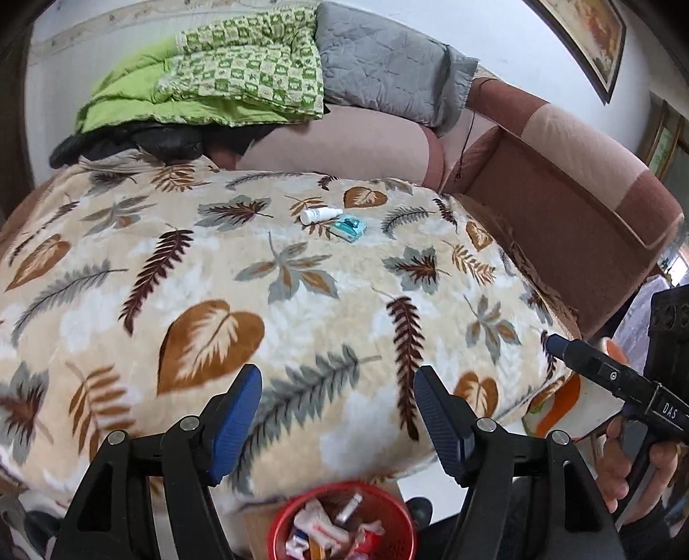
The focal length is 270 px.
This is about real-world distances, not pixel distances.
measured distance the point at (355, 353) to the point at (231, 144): 642 mm
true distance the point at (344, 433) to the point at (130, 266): 391 mm
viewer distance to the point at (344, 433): 274 mm
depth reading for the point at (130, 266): 330 mm
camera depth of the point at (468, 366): 387 mm
